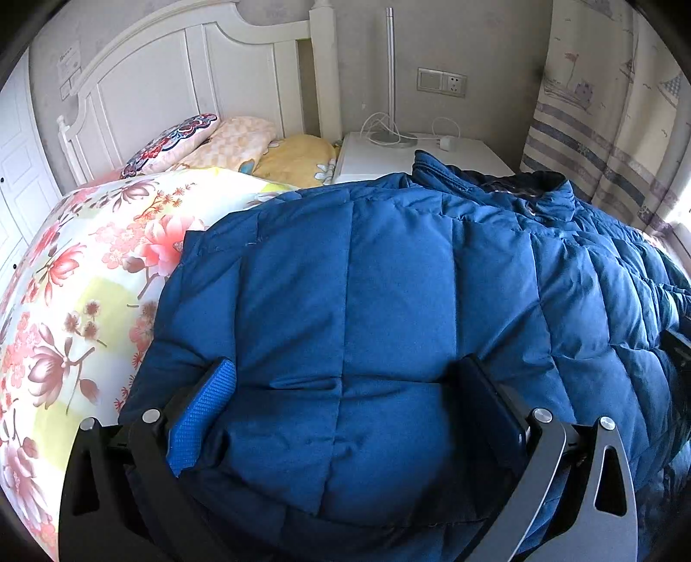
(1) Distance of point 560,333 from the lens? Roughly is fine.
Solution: 4 inches
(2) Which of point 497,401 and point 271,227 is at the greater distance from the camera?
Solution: point 271,227
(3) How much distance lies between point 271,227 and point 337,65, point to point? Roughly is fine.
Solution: 33 inches
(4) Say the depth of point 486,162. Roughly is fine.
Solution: 26 inches
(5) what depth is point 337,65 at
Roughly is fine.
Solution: 25 inches
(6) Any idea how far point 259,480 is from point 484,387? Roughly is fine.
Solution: 3 inches
